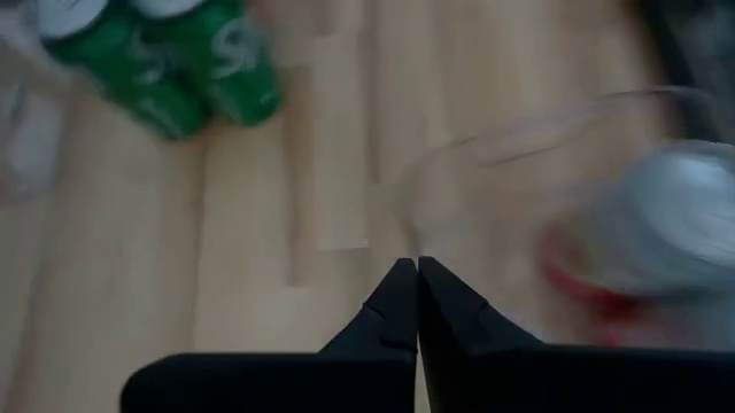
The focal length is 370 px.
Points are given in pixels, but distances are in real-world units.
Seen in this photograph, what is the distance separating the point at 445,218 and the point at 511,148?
79 mm

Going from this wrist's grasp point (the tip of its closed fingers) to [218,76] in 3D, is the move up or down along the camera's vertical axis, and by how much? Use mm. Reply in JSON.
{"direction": "up", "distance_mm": 108}

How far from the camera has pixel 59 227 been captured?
1.012 feet

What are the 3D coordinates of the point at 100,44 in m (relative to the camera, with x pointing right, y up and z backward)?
(-0.162, 0.098, -0.221)

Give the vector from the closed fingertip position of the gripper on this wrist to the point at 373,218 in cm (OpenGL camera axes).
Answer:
(-0.8, 1.1, -17.8)

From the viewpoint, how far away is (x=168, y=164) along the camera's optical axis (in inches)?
12.53

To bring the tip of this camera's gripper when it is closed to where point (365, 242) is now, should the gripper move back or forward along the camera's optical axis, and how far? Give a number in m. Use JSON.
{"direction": "forward", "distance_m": 0.173}

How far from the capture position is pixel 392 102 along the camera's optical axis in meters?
0.318

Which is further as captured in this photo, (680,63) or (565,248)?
(680,63)

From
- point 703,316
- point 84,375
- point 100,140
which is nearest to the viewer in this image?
point 703,316

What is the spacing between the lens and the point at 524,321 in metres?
0.255

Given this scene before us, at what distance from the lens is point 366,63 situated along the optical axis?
0.333 metres

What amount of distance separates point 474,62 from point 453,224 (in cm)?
14.8

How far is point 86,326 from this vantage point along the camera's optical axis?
0.280 m

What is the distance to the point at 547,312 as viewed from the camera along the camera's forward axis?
0.255 meters

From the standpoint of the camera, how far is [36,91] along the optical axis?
357 millimetres

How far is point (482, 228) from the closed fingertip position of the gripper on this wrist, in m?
0.183

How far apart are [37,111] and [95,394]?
267mm

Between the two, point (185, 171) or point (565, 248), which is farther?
point (185, 171)

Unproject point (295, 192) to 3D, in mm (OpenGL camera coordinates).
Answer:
(-60, 13, -300)

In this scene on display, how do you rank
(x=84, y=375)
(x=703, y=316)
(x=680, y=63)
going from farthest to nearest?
(x=680, y=63)
(x=84, y=375)
(x=703, y=316)

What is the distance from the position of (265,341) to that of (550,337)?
19.7 cm

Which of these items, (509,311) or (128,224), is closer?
(509,311)

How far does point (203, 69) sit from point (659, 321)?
1.134 ft

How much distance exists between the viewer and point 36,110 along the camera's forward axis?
34.9 cm

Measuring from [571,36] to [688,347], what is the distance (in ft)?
0.838

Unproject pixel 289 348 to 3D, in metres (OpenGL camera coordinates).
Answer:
(-0.057, -0.099, -0.263)
